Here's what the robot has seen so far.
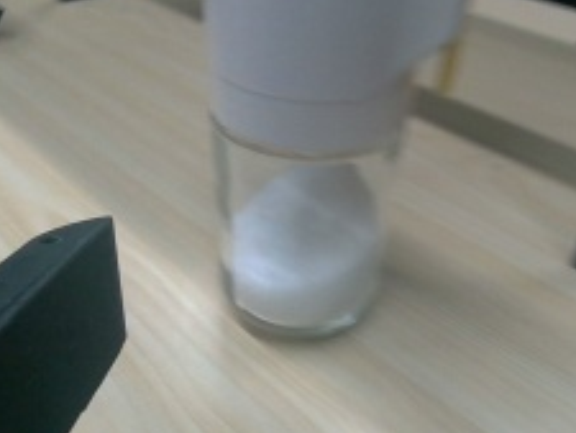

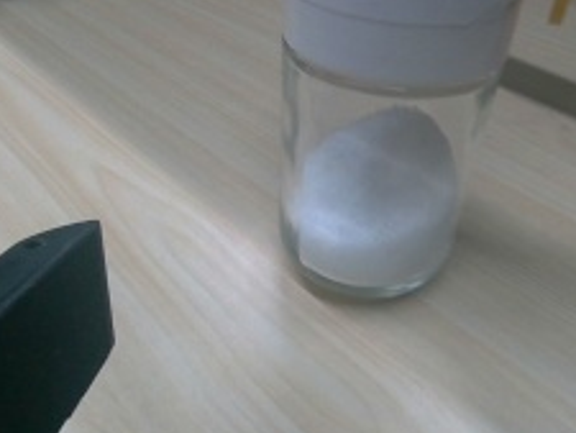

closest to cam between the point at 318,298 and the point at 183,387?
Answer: the point at 183,387
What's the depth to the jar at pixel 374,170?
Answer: around 6.1 inches
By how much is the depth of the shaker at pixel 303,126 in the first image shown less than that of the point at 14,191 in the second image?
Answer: 3.2 inches
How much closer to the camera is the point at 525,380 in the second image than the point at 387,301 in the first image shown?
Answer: 2.1 inches
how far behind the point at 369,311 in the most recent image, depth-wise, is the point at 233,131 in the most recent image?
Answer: around 3.3 inches
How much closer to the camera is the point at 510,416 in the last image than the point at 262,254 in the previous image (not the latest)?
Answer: 1.0 inches
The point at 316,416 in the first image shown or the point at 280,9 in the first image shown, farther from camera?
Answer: the point at 316,416 in the first image shown
